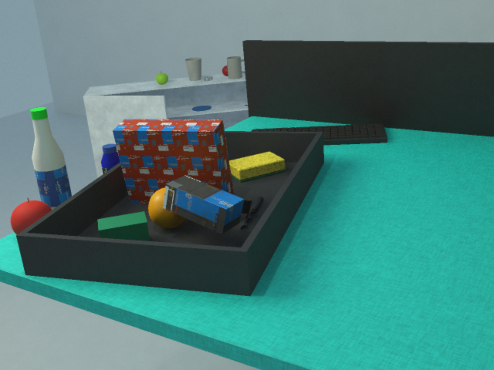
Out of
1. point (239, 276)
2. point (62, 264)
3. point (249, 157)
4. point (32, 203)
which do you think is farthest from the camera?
point (249, 157)

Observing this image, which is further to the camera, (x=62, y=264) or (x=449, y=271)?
(x=62, y=264)

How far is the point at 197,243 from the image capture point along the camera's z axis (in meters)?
1.106

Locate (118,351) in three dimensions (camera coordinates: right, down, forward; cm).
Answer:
(-48.7, 63.1, 235.2)

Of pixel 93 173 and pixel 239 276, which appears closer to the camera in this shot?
pixel 239 276

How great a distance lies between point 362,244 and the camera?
3.465 feet

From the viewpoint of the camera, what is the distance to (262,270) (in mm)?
989

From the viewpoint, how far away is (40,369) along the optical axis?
2284 mm

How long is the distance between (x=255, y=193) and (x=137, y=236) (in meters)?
0.308

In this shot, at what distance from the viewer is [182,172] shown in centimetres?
122.8

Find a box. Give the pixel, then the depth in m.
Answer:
(171, 154), 1.214 m

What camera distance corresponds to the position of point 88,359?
231.7 centimetres

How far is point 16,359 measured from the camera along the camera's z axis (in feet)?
7.722

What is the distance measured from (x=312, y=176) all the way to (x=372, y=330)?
0.557 metres

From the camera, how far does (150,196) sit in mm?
1282

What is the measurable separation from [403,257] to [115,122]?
2.302 meters

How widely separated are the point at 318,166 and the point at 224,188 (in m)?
0.269

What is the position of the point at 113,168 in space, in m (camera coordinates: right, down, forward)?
(-0.281, -0.035, 1.308)
